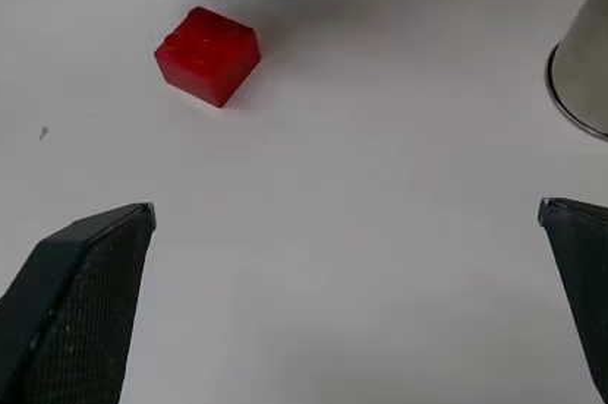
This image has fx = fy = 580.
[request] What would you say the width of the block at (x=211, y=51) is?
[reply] About 3.5 centimetres
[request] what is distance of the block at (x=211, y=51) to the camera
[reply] About 24.0 centimetres
